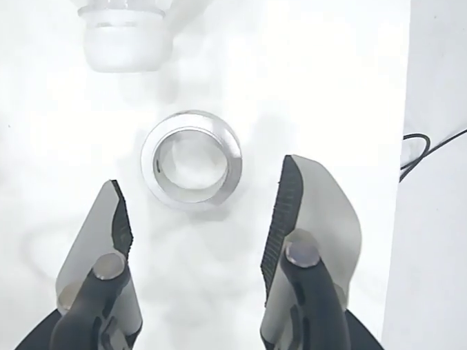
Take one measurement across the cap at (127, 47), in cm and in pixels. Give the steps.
Actual size ≈ 2.1 cm
Opposite edges: (127, 9), (127, 72)
Size in the image = 72 - 9 = 63 px
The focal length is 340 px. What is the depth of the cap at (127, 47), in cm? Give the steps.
Depth = focal length × actual size / size in the image = 340 × 2.1 / 63 = 11.3 cm
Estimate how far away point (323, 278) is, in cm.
7.8
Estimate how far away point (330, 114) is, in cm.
16.2
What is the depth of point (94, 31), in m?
0.117
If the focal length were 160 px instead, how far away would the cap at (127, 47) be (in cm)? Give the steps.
Depth = focal length × actual size / size in the image = 160 × 2.1 / 63 = 5.3 cm
